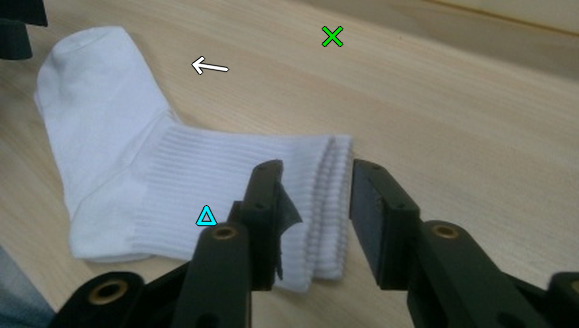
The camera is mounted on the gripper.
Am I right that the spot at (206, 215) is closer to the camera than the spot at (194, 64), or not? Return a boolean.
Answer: True
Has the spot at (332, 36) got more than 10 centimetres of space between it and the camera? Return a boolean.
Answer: True
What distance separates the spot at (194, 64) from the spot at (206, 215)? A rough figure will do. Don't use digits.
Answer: Eleven centimetres.
